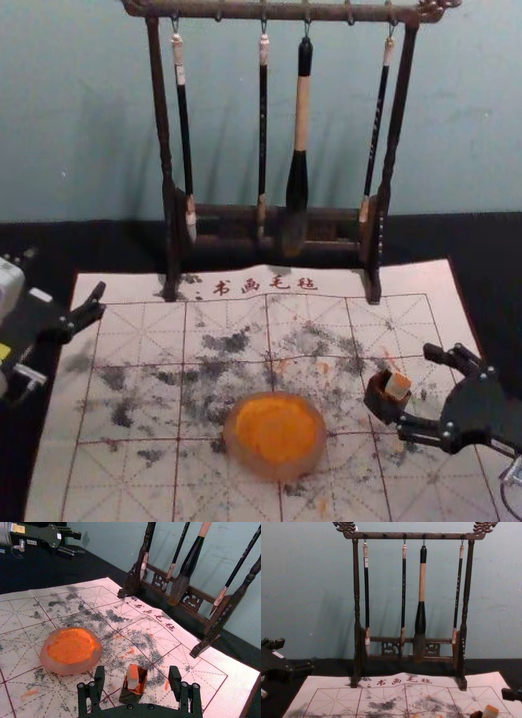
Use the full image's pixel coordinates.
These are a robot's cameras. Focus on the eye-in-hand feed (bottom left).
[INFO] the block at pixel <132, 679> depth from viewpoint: 17.1cm
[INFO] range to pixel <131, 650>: 29.6cm
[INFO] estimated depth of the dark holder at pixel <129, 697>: 20.2cm
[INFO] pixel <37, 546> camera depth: 35.2cm
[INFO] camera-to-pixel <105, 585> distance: 50.9cm
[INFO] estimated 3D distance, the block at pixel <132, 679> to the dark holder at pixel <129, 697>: 4.7cm
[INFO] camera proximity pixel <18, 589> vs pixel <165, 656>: pixel <165, 656>
